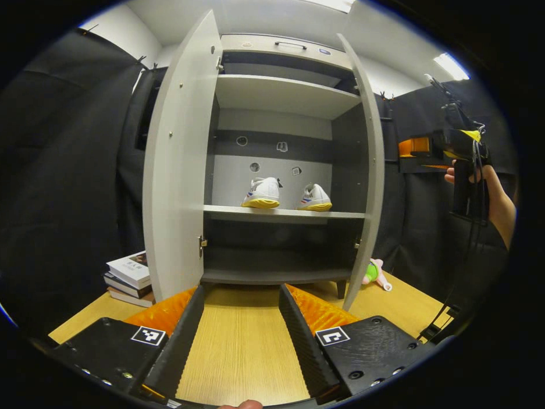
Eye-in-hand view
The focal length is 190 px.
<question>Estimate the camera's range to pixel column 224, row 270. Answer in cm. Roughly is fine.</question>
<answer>45 centimeters.</answer>
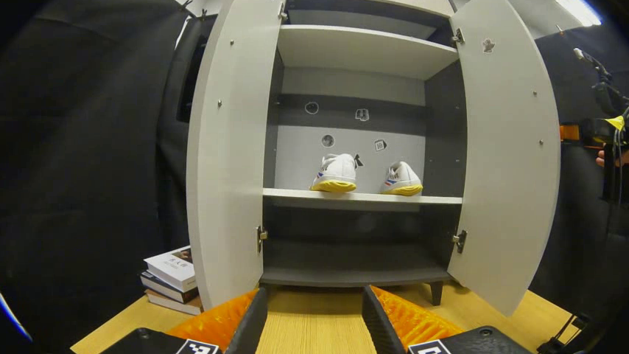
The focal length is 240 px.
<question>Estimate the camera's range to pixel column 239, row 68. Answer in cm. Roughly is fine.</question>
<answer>29 centimeters.</answer>
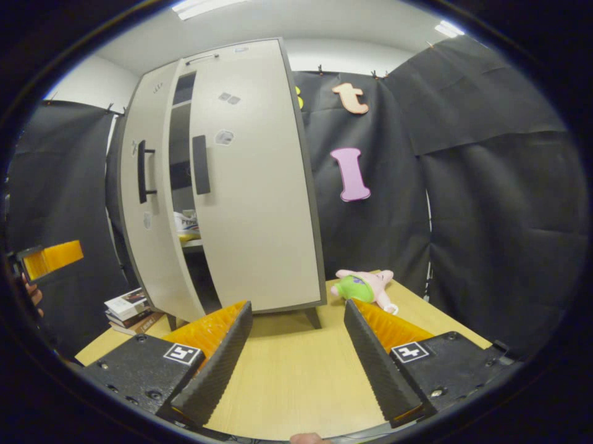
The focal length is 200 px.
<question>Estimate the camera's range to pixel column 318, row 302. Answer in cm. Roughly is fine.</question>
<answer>46 centimeters.</answer>
